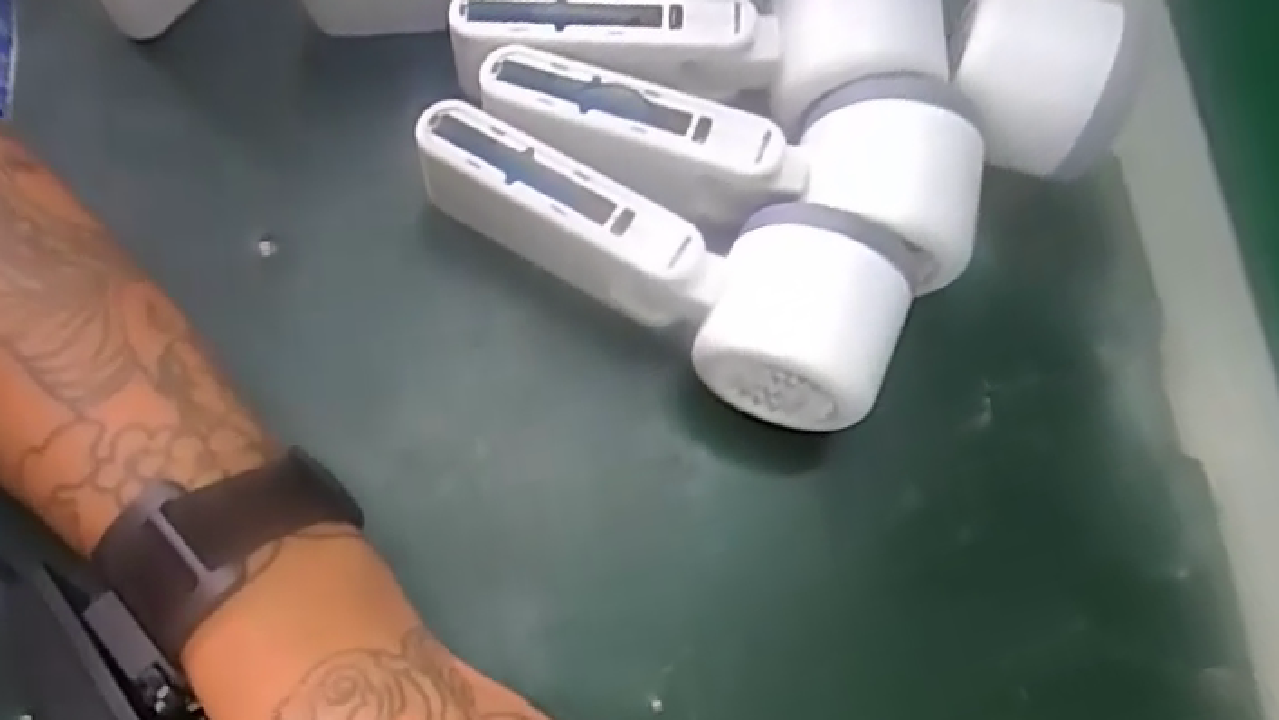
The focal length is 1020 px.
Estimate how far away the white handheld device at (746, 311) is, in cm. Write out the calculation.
Opposite edges: (422, 177), (902, 333)
Actual size ≈ 16.5 cm
Size in the image = √((902 - 422)² + (333 - 177)²) = 505 px
Distance from the camera = focal length × actual size / size in the image = 1020 × 16.5 / 505 = 33.3 cm
